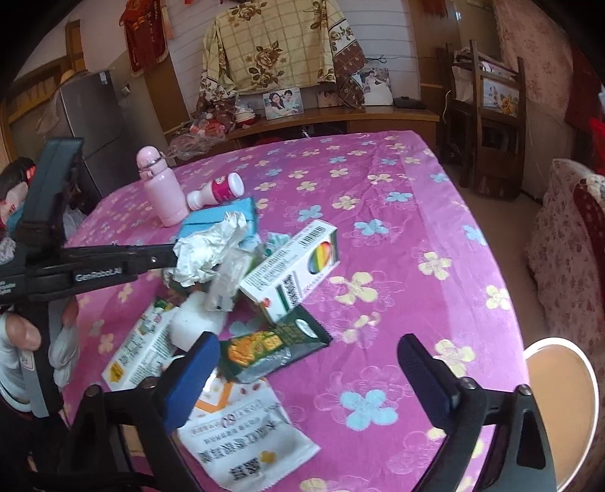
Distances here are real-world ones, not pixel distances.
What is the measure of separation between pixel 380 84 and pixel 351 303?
1.578m

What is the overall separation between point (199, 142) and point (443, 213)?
151.8cm

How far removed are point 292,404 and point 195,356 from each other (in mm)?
107

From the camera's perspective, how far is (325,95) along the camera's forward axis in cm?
124.1

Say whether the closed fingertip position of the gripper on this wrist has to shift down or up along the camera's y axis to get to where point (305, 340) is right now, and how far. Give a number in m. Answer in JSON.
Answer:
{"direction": "down", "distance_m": 0.021}

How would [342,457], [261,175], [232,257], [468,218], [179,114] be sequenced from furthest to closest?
1. [179,114]
2. [261,175]
3. [468,218]
4. [232,257]
5. [342,457]

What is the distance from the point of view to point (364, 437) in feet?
0.425

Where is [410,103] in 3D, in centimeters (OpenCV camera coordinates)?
(66.3, -104.0, 109.4)

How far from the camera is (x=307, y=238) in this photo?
8.33 inches

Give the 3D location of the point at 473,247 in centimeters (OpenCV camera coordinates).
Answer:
(20.3, -2.4, 23.0)

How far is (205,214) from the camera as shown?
10.93 inches

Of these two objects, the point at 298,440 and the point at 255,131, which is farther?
the point at 255,131

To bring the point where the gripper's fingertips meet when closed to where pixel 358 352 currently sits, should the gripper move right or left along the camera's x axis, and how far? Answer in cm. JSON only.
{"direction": "right", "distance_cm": 4.1}

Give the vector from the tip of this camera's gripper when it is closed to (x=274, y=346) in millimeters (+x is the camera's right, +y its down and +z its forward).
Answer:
(-25, 22, 35)

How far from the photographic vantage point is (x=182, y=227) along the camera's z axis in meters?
0.264

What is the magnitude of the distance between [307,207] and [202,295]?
0.681ft

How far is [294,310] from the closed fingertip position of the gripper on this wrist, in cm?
8.5

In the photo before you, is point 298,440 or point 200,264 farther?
point 200,264

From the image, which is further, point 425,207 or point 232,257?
point 425,207

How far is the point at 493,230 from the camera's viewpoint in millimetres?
818

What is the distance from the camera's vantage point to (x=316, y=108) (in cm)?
131.1

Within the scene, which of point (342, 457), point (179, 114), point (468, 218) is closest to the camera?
point (342, 457)

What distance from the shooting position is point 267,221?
338 mm

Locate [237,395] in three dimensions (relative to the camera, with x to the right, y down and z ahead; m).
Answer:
(-0.053, 0.098, 0.153)

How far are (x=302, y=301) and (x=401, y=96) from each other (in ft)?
5.347

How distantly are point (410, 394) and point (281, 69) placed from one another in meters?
1.650

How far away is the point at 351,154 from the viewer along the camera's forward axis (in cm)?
47.9
